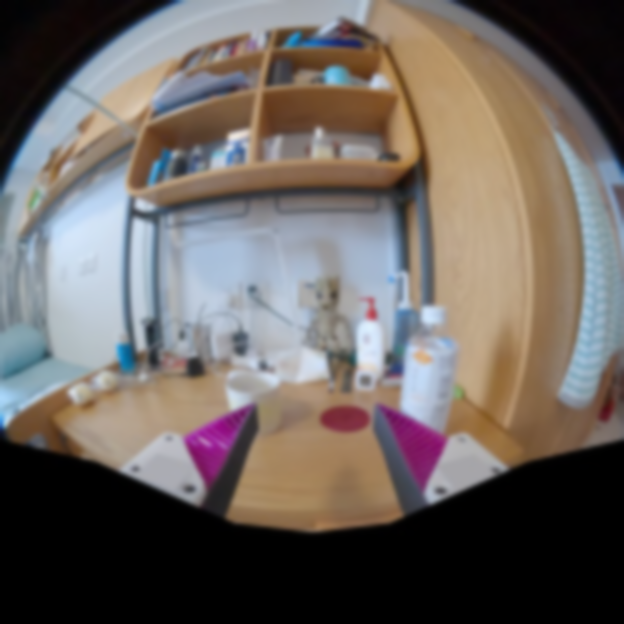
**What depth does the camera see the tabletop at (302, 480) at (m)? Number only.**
0.242

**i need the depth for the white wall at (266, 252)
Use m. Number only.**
0.752

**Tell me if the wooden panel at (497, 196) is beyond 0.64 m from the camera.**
no

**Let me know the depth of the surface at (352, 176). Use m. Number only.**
0.555

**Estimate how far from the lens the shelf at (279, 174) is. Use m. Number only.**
0.524

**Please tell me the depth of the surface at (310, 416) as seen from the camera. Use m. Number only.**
0.401

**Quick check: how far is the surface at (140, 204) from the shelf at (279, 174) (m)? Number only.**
0.626

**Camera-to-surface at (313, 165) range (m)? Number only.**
0.487

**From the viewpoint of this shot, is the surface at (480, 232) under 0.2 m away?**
no

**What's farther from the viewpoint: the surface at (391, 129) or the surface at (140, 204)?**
surface at (140, 204)

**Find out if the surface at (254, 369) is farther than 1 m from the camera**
no

